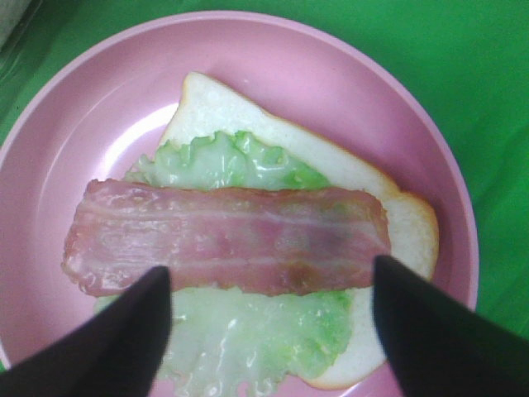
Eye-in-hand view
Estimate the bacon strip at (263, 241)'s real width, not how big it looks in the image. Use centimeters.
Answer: Somewhere near 3.8cm.
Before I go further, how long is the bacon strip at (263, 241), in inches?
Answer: I'd put the bacon strip at (263, 241) at 4.9in.
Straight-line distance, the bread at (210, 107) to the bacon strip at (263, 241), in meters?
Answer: About 0.063m apart.
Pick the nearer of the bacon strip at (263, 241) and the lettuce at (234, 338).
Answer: I'd say the bacon strip.
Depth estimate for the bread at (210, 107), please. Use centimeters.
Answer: Estimated at 17.7cm.
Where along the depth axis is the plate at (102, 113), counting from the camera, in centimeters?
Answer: 19.2cm.
